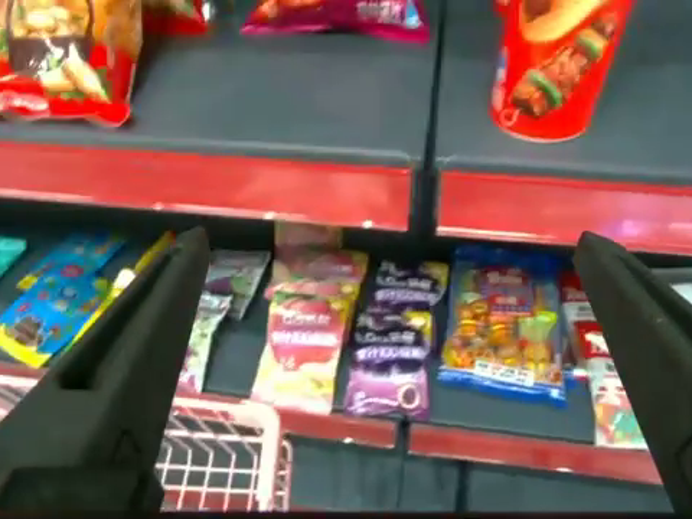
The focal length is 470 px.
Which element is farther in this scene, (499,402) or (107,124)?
(499,402)

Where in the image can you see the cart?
[229, 460]

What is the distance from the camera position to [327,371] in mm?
630

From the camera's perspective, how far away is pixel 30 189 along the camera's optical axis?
353 mm

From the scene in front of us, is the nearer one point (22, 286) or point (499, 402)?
point (499, 402)

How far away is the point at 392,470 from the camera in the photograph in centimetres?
92.8

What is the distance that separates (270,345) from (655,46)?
543 mm

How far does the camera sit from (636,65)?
0.343 metres

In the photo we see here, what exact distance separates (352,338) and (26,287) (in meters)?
0.533

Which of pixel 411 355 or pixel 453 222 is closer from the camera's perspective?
pixel 453 222

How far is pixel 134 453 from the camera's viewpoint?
8.2 cm

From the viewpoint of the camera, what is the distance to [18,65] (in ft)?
1.120

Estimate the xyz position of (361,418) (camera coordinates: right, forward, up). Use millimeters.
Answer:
(21, 601, -206)

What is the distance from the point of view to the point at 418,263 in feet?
2.411

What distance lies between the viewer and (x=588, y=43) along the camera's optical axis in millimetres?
246

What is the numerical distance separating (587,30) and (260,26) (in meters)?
0.294

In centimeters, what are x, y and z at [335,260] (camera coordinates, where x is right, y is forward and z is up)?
(-1.6, 76.1, -0.2)

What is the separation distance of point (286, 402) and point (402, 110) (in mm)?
429
